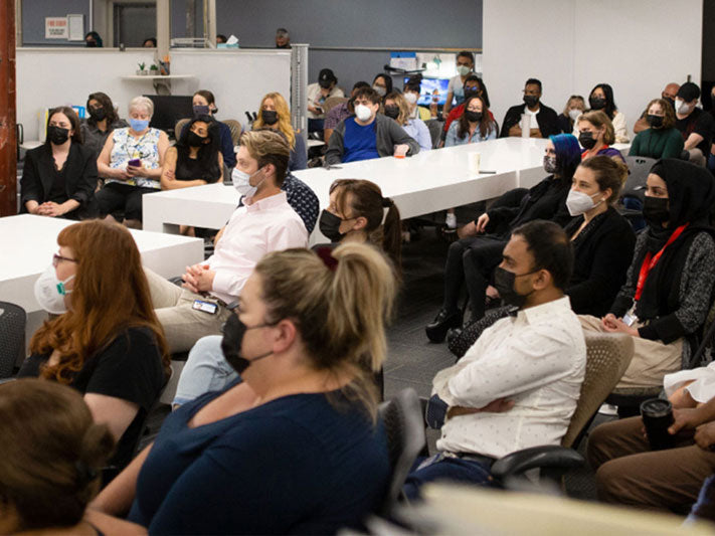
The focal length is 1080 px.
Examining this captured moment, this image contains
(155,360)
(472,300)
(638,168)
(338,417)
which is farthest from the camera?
(638,168)

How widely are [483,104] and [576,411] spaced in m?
6.85

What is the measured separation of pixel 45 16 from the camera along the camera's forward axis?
19.0 metres

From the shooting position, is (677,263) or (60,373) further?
(677,263)

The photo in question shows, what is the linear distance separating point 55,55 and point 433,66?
22.9 ft

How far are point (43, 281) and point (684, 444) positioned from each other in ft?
6.89

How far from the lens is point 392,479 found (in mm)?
2158

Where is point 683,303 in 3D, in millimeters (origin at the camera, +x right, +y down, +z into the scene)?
(1232, 133, 4093)

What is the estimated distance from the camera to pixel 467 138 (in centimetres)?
971

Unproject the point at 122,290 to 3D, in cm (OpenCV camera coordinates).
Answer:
(-65, 6, 298)

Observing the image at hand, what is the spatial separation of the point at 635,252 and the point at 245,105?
8.37 m

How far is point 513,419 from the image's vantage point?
10.0 feet

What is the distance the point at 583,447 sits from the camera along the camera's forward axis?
4323mm

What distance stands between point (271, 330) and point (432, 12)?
16.1 meters

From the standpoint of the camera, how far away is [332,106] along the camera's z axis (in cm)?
1332

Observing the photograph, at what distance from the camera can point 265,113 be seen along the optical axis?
843 centimetres

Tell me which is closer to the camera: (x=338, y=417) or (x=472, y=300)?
(x=338, y=417)

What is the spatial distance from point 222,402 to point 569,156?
3865 mm

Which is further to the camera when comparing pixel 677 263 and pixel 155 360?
pixel 677 263

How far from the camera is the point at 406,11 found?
1775 cm

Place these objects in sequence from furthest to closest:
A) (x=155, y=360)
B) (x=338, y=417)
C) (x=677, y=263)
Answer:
(x=677, y=263) > (x=155, y=360) > (x=338, y=417)

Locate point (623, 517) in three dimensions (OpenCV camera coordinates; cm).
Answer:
(23, 22, 95)

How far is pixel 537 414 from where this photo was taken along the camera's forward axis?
10.0 ft
